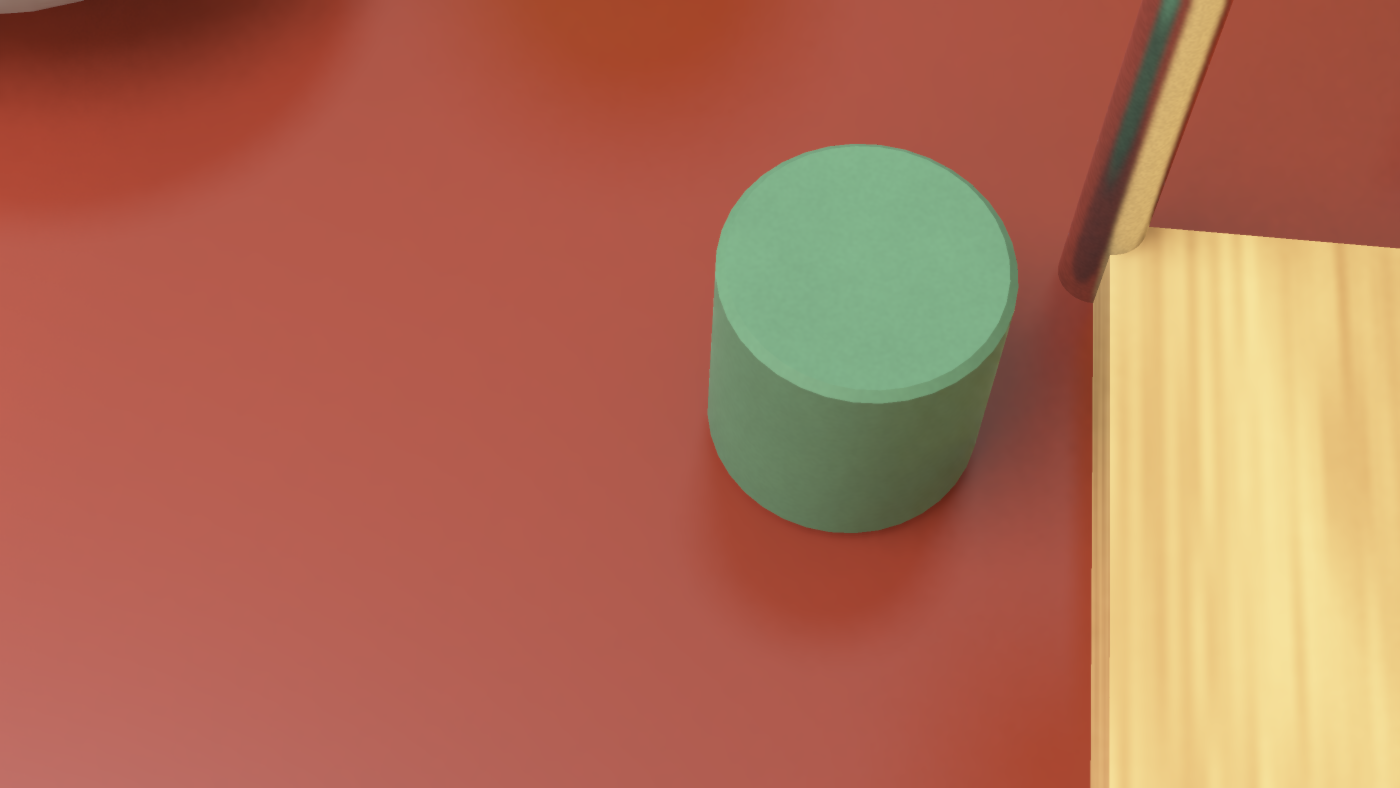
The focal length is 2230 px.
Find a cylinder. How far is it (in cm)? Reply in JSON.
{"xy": [856, 334], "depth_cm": 27.7}
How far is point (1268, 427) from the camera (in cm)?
30.3
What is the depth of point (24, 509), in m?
0.307
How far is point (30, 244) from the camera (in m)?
0.327
